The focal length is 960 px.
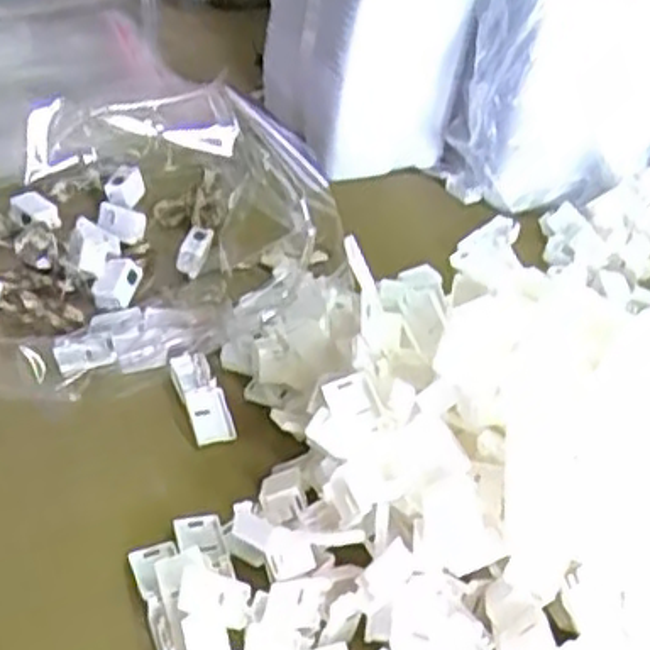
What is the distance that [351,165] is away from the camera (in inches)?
26.72

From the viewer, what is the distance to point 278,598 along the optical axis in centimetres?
35.4

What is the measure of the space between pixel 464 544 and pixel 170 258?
0.914 ft

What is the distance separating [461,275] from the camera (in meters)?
0.428

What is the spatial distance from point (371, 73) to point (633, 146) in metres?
0.184

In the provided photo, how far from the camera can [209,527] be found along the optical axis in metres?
0.404

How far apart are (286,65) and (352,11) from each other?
0.100 meters

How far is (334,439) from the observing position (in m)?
0.363

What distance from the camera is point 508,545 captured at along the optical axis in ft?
1.149

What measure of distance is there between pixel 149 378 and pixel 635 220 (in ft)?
1.099

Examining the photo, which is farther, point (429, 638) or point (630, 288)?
point (630, 288)

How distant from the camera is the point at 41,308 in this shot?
1.621ft

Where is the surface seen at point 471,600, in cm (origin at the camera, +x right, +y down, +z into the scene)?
(5.8, 10.9, 37.3)

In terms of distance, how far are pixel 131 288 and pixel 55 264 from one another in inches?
1.65

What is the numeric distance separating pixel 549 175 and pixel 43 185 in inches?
13.02

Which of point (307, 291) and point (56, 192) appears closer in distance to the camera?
point (307, 291)

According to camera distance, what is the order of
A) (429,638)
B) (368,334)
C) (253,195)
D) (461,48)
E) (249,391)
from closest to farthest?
(429,638) → (368,334) → (249,391) → (253,195) → (461,48)

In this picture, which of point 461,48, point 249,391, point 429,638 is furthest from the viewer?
point 461,48

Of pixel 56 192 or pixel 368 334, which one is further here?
pixel 56 192

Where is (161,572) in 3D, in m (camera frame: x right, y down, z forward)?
(-0.064, 0.097, 0.367)

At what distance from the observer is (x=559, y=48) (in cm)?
61.0

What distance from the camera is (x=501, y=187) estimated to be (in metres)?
0.657

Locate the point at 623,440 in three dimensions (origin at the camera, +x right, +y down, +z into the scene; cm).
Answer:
(11.5, 4.5, 37.0)
